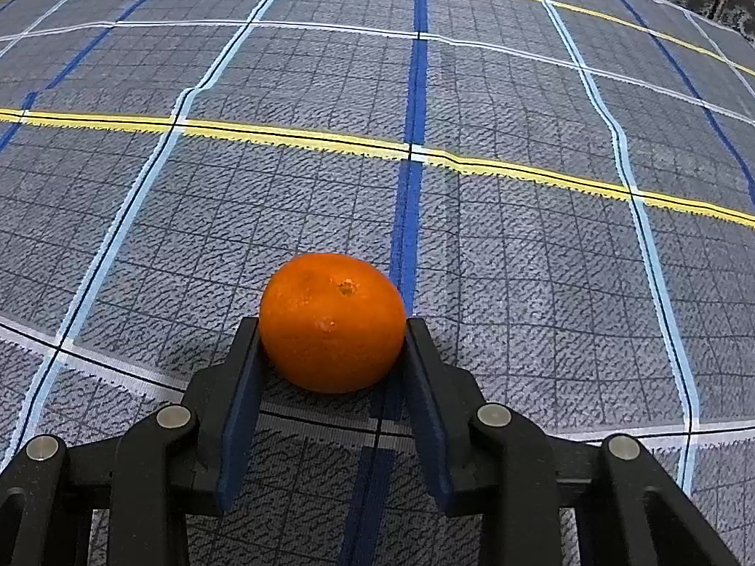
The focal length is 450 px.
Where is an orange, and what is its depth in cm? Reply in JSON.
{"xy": [332, 322], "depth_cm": 9.9}
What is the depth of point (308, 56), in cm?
22.7
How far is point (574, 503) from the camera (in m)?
0.062
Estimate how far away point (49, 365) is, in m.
0.119
